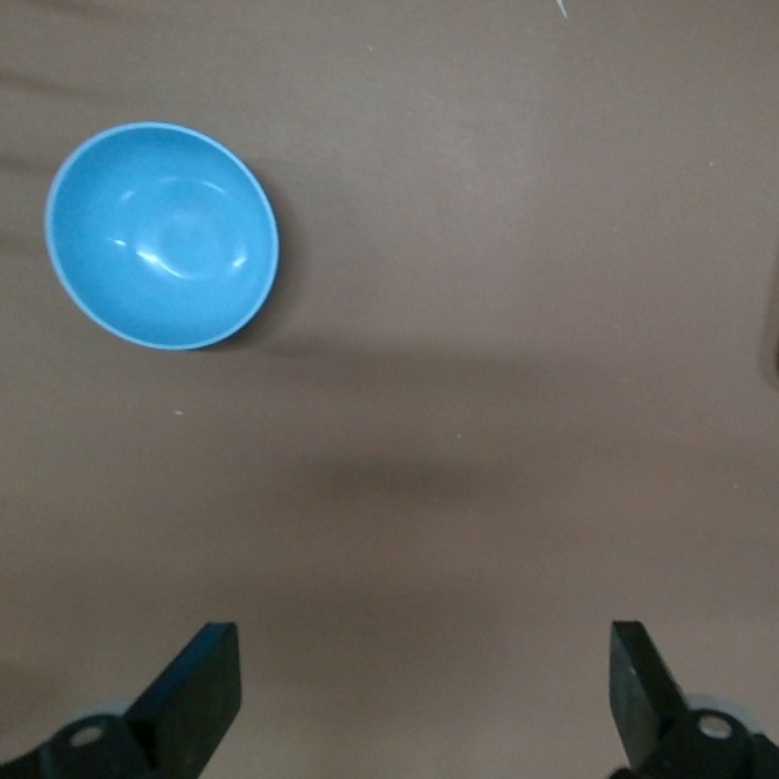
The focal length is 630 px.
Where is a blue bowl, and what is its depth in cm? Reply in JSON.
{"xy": [159, 219], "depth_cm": 41.0}
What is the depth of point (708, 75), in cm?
43.9
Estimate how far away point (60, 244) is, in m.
0.377
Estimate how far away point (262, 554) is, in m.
0.491
